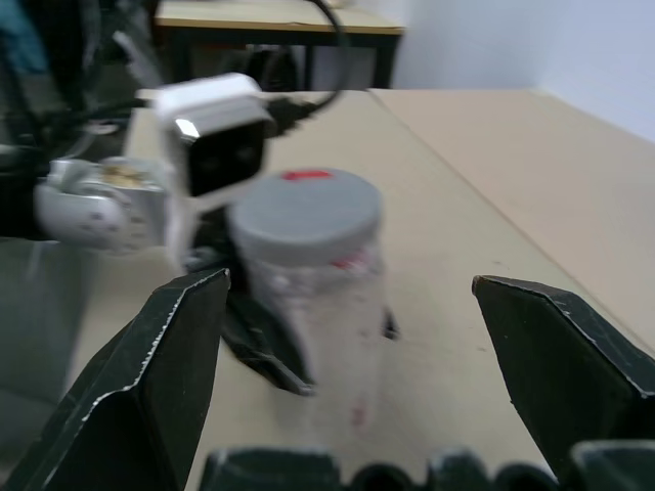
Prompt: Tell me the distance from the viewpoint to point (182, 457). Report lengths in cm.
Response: 6.9 cm

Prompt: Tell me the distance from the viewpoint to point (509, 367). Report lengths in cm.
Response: 8.8 cm

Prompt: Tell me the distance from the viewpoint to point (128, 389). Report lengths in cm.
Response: 5.6 cm

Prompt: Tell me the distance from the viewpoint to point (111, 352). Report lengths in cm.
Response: 6.3 cm

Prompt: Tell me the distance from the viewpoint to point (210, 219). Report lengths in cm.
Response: 18.9 cm

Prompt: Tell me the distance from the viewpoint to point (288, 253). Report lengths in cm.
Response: 12.3 cm

